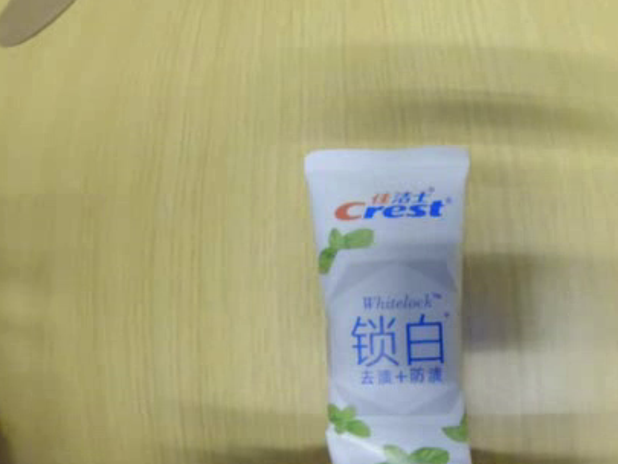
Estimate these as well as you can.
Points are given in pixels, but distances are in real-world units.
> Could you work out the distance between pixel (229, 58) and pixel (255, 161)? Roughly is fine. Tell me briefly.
Roughly 6 centimetres in a straight line.
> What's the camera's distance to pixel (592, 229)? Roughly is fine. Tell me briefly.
Close to 13 centimetres.
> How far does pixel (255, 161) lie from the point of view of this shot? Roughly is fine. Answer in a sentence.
Pixel (255, 161) sits about 17 centimetres away.
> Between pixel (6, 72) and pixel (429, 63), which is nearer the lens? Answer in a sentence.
I'd say pixel (429, 63).
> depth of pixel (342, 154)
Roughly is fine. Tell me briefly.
Somewhere near 13 centimetres.
